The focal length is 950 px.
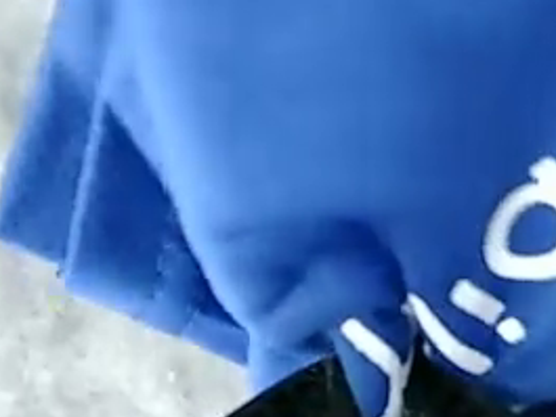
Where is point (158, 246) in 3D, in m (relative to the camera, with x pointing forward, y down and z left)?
(0.132, 0.005, 0.016)

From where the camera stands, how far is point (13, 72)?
12.4 cm

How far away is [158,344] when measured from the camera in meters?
0.15

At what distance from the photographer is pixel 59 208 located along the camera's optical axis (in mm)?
132

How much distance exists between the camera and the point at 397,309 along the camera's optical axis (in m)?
0.12

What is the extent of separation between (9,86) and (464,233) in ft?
0.20

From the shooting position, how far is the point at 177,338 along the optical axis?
15.1cm

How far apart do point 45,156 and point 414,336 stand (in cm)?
5.3

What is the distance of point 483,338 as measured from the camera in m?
0.12

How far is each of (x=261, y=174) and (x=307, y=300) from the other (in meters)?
0.02

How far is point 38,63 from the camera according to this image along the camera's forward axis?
122 millimetres

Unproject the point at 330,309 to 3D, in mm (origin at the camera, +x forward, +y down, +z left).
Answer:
(120, 13, -7)

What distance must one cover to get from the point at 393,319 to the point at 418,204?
0.02 metres

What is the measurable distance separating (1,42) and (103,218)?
25 mm

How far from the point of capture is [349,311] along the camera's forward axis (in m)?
0.12

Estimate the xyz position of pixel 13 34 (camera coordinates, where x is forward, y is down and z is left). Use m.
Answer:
(0.121, -0.021, 0.031)

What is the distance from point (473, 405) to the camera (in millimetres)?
113
